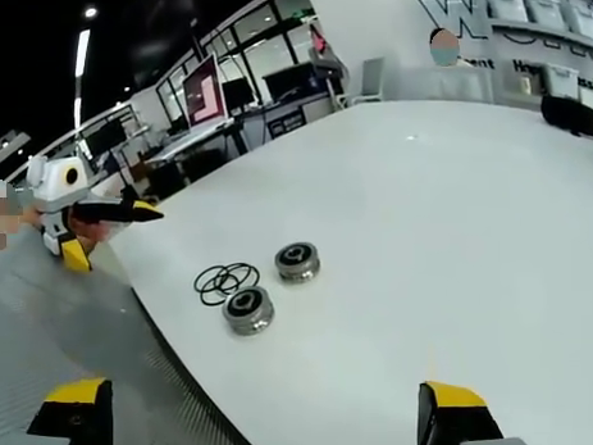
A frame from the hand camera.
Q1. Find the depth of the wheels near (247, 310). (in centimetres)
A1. 20.2

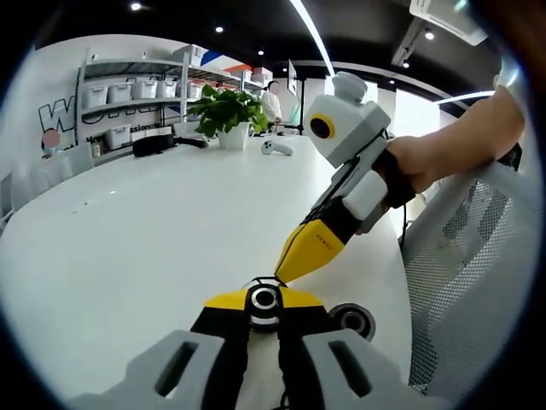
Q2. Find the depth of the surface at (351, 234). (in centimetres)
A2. 10.9

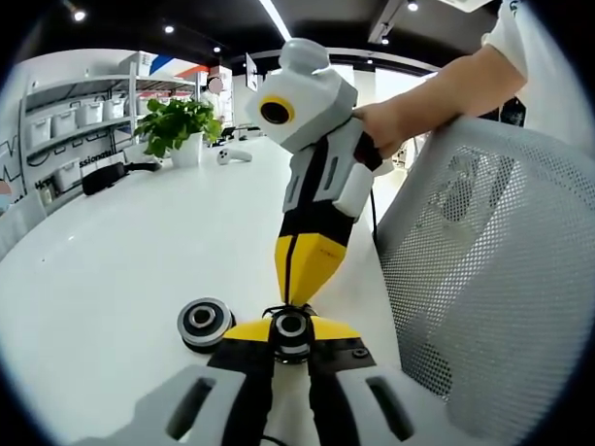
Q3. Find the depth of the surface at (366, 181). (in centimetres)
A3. 12.2

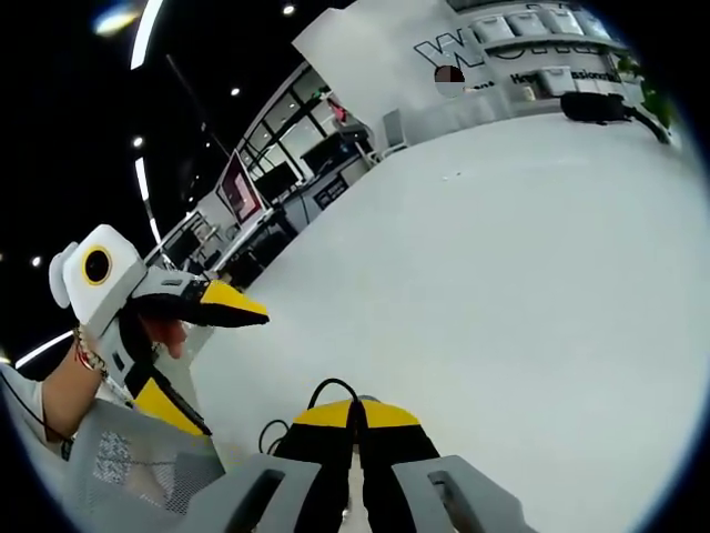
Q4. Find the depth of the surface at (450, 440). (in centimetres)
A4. 11.2

